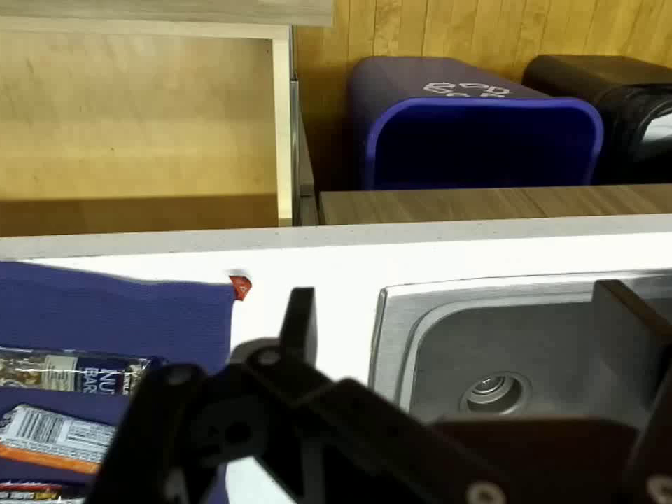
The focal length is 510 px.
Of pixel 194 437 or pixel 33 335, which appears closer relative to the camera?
pixel 194 437

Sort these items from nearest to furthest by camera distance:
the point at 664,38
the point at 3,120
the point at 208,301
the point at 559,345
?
1. the point at 208,301
2. the point at 3,120
3. the point at 559,345
4. the point at 664,38

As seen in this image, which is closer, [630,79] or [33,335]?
[33,335]

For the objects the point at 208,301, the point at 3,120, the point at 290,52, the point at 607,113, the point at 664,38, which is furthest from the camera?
the point at 664,38

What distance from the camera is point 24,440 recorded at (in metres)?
0.45

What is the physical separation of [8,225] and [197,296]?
0.26 metres

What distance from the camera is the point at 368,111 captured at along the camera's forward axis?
2.787 feet

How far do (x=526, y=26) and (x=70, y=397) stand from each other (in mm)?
1181

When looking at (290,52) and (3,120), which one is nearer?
(290,52)

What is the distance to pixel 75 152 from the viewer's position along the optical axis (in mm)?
517

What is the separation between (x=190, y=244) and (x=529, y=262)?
29.7 centimetres

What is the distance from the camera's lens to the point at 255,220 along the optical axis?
579 mm

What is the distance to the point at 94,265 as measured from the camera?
408mm

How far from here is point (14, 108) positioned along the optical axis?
49.0 cm

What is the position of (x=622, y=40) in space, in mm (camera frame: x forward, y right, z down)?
(1217, 702, -519)

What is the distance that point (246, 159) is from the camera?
0.54 metres

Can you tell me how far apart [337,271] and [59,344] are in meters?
0.24

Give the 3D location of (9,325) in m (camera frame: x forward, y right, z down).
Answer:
(0.425, -0.263, 0.059)

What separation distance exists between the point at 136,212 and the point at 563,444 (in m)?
0.54

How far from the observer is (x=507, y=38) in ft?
3.89

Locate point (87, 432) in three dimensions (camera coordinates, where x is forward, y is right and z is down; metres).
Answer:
(0.478, -0.225, 0.165)

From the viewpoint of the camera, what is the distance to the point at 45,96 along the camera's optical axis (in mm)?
486

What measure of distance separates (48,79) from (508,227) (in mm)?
442
